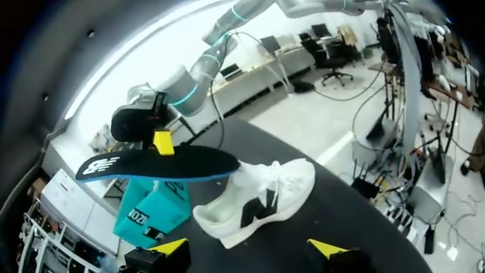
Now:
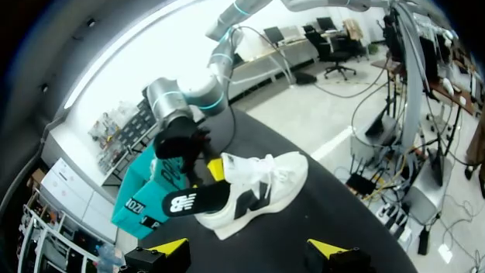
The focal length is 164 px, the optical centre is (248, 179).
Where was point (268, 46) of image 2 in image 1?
[266, 55]
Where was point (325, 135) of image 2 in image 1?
[326, 141]
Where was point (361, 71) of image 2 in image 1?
[358, 76]
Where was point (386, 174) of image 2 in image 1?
[389, 176]
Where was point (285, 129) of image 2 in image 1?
[286, 137]
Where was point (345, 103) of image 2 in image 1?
[345, 108]
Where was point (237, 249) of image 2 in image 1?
[246, 258]
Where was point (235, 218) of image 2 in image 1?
[242, 226]
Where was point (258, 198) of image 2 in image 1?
[265, 206]
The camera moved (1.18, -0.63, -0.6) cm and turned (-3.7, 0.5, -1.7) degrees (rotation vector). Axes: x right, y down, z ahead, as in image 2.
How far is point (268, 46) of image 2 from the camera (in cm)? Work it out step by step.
Match in image 1: (266, 55)
Lens distortion: too large to triangulate
Estimated depth ≈ 254.5 cm
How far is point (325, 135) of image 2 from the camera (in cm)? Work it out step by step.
Match in image 1: (326, 141)
Lens distortion: too large to triangulate
Estimated depth ≈ 152.1 cm
